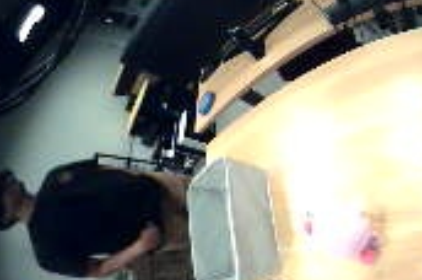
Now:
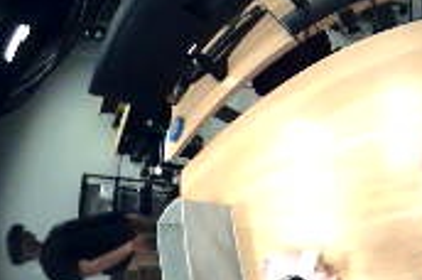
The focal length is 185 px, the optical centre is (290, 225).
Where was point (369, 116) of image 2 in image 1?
[399, 97]
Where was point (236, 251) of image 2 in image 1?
[270, 212]
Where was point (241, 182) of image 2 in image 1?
[277, 151]
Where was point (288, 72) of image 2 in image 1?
[314, 60]
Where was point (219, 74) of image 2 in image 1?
[257, 53]
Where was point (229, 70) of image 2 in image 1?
[266, 50]
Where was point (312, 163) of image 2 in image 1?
[349, 132]
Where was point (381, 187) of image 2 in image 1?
[410, 153]
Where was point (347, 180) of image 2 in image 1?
[381, 147]
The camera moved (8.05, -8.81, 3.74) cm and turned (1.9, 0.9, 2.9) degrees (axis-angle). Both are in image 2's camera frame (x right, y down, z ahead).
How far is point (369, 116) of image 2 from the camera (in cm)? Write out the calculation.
In image 1: (399, 97)
Lens distortion: too large to triangulate
Depth by eye ≈ 31.6 cm
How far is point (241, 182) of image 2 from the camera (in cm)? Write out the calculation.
In image 1: (277, 151)
Lens distortion: small
Without the rotation = (277, 151) rotated by (-1.9, -0.9, -2.9) degrees = (271, 159)
Disparity in x = 271 - 241 = 30 px
Pixels from centre = 271 - 290 = -19 px
Depth = (focal length · move right - pixels from centre · move ahead) / disparity = (185 · 8.05 - (-19) · 3.74) / 30 = (1489.25 - (-71.06)) / 30 = 1560.31 / 30 = 52.0 cm
